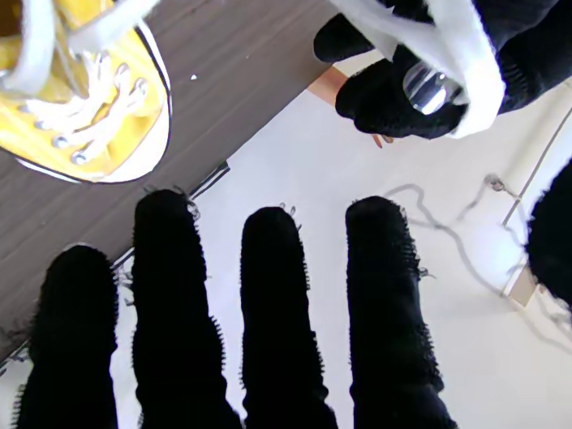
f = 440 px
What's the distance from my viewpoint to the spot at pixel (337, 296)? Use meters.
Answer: 0.501 m
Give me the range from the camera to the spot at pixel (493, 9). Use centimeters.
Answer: 11.1 cm
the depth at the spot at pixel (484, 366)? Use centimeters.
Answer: 48.8 cm
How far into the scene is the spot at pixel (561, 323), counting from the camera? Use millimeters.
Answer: 532 mm
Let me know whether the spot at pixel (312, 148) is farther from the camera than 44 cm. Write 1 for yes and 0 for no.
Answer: 1
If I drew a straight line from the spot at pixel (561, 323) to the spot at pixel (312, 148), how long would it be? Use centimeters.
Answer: 36.1 cm
